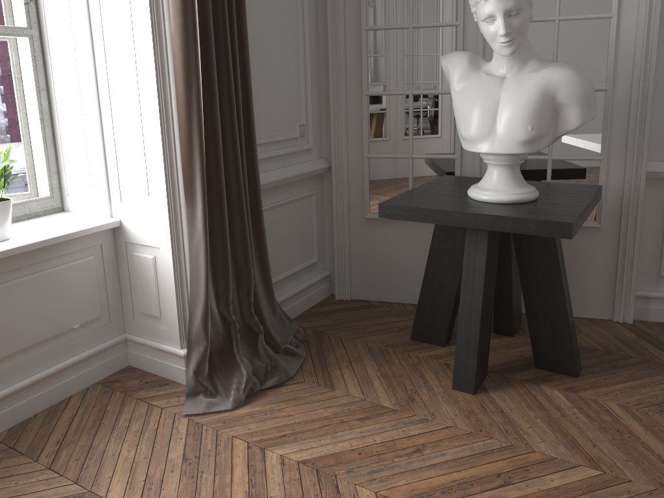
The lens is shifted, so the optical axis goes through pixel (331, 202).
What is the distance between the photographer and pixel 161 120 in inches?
87.8

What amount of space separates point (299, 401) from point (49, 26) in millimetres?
1894

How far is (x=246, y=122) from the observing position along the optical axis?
8.13 feet

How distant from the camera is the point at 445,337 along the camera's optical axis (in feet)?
8.84

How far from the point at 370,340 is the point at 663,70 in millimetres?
1889

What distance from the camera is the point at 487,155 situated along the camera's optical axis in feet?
7.64

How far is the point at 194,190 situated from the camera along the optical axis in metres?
2.25

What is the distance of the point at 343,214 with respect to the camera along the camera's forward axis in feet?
10.5

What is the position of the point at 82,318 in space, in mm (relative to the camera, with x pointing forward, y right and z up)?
(2412, -1052, -489)

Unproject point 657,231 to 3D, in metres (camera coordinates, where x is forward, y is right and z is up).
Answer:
(2.85, 1.62, -0.14)

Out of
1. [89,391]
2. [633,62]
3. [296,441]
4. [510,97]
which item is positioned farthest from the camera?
[633,62]

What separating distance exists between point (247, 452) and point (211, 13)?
1612 mm

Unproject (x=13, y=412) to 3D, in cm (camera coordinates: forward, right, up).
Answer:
(218, -121, -80)

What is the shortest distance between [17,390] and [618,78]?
291 centimetres

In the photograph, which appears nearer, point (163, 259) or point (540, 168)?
point (163, 259)

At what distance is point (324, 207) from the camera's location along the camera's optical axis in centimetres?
332

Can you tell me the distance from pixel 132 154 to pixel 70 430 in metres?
1.08

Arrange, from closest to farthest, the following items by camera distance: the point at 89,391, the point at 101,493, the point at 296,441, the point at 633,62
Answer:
the point at 101,493
the point at 296,441
the point at 89,391
the point at 633,62

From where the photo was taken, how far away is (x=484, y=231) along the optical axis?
2.28 m

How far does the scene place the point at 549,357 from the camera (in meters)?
2.45

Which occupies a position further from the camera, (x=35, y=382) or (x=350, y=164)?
(x=350, y=164)

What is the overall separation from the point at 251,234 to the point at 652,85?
1959 millimetres

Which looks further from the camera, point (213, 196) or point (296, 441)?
point (213, 196)
